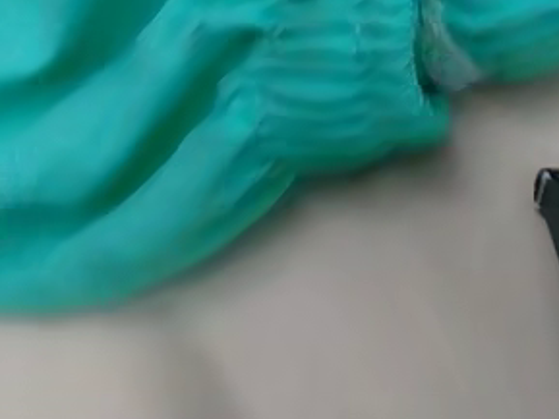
### What's the camera depth reading for the point at 273,356?
Roughly 13.8cm.

### The point at 173,149 closer than 7cm to the lens? Yes or no?
No.

### Which sits in front relative to the camera, the point at 438,143 or the point at 103,280?
The point at 438,143.

### Work out how far the point at 302,58 is from the camera's viewpoint.
Roughly 10.9cm.

### How far is the point at 103,280 to the point at 273,356?
Roughly 3.5cm.

